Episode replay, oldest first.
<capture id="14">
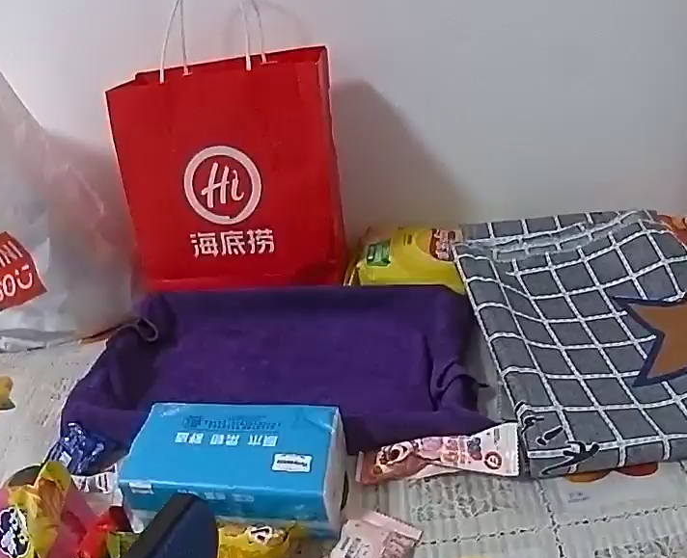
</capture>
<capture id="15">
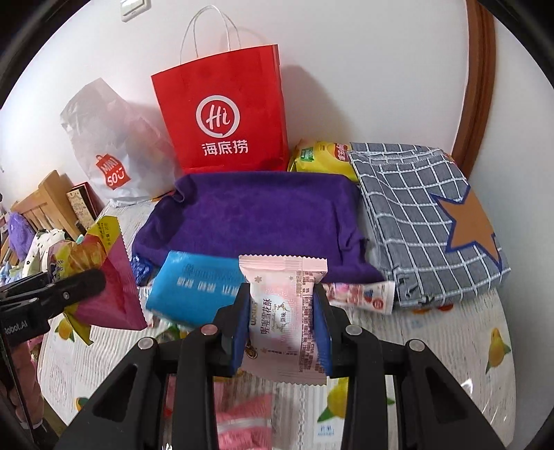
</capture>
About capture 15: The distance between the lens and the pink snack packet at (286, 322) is 10.5 centimetres.
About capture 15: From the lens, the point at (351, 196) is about 33.3 centimetres away.
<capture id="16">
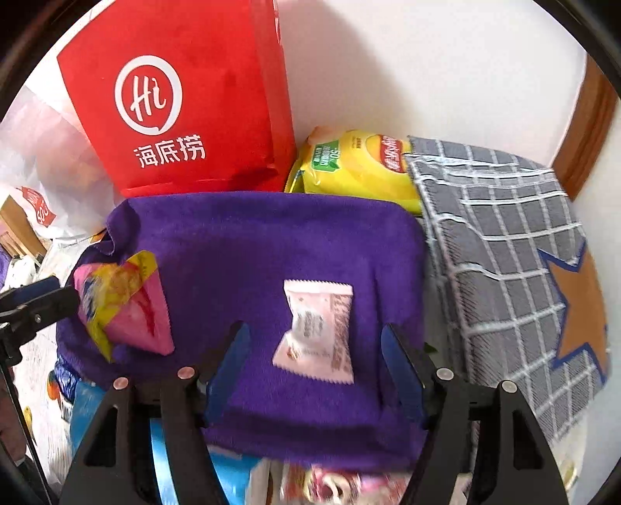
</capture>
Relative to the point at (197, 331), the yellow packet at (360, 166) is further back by 4.7 centimetres.
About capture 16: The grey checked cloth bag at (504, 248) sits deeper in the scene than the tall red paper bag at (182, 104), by 4.1 centimetres.
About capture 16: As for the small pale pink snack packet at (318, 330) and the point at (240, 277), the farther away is the point at (240, 277).
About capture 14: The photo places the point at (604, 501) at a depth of 38.2 centimetres.
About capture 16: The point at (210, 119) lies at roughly 15.6 centimetres from the camera.
